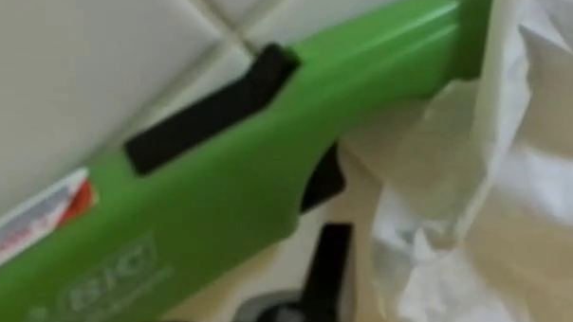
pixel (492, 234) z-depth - 19.9 centimetres
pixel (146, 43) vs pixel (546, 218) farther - pixel (546, 218)
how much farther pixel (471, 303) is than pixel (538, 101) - 2.9 centimetres
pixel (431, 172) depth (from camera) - 16.7 centimetres
